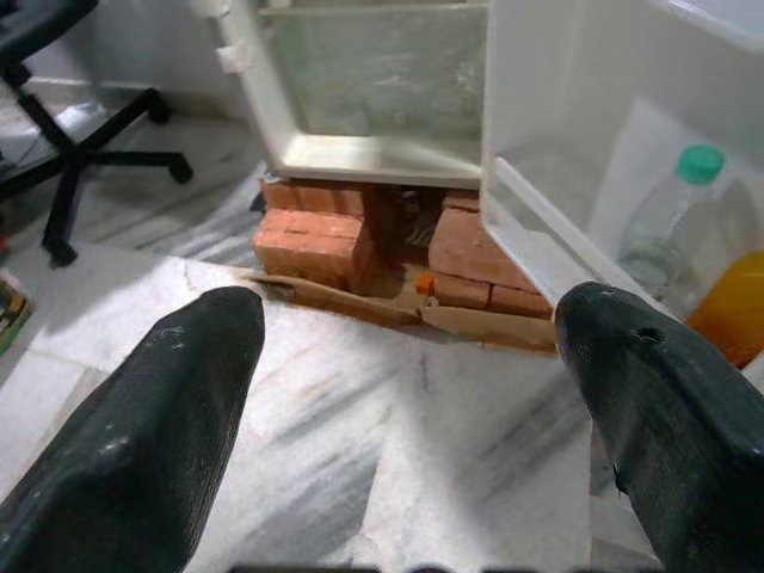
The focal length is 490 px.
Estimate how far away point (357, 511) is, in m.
0.76
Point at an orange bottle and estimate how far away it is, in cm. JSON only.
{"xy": [728, 316], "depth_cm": 38.5}
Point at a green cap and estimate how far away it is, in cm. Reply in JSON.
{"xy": [701, 161], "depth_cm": 35.2}
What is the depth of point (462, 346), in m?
0.88
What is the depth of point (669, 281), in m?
0.44
